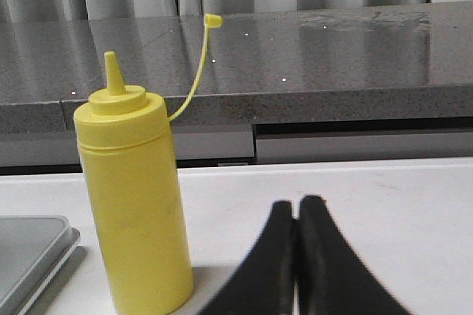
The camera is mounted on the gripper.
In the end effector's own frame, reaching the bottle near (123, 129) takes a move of 12 cm left, 6 cm down and 20 cm forward.
